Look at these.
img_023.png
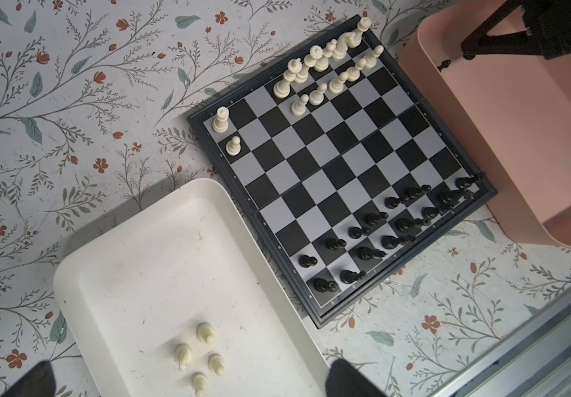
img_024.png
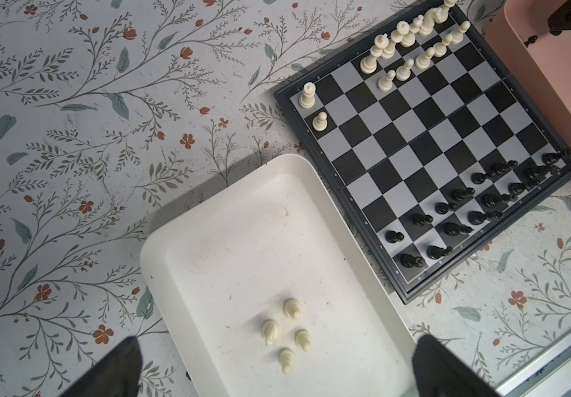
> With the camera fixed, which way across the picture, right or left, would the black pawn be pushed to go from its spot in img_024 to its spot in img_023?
Left.
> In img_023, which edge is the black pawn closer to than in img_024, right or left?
Left.
